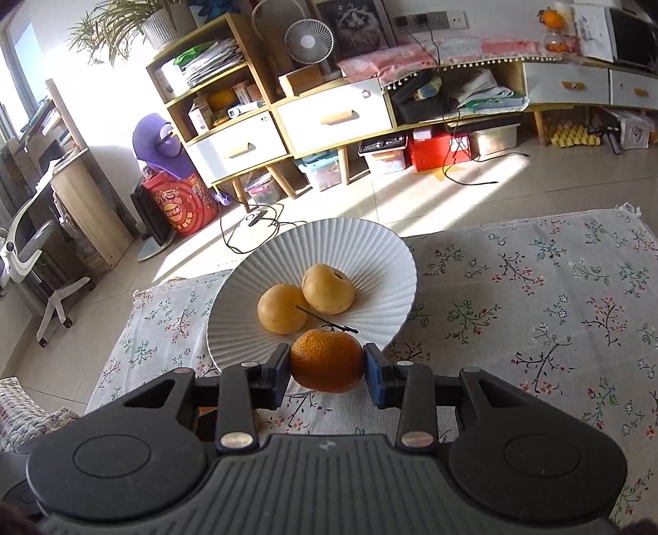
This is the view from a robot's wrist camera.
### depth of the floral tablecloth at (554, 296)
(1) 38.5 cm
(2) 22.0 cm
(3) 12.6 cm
2

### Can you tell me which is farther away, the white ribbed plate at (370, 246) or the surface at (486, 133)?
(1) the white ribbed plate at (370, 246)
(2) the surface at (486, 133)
2

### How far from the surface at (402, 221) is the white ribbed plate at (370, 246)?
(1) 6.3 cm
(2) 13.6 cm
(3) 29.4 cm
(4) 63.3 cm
4

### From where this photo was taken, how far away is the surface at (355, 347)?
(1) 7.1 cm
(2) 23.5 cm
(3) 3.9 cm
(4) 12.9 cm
4

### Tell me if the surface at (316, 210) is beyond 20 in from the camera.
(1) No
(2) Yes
2

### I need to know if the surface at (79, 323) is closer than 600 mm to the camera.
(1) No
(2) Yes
1

